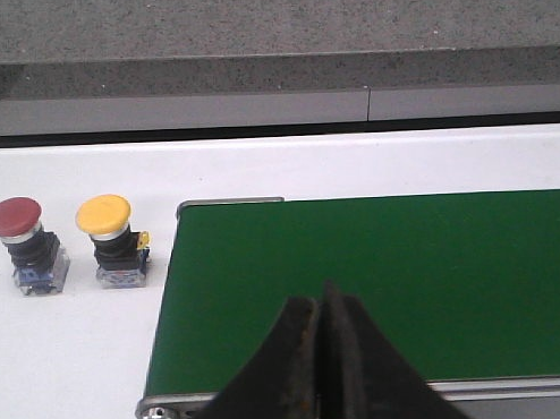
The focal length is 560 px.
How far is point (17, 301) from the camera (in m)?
0.438
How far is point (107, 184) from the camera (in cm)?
53.6
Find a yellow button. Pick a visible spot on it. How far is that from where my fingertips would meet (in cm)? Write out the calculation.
Where the fingertips would meet: pixel (317, 365), depth ≈ 11.6 cm
Yellow button: pixel (103, 215), depth ≈ 40.1 cm
Ahead = object depth - fingertip depth = 40.1 - 11.6 = 28.5 cm
Right of the fingertips ≈ -15.4 cm
Down from the fingertips ≈ -2.7 cm
Straight-line distance = √(ahead² + right² + down²) = √(28.5² + (-15.4)² + (-2.7)²) = 32.5 cm
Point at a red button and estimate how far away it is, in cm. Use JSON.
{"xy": [13, 217], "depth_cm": 39.9}
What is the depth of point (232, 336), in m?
0.336
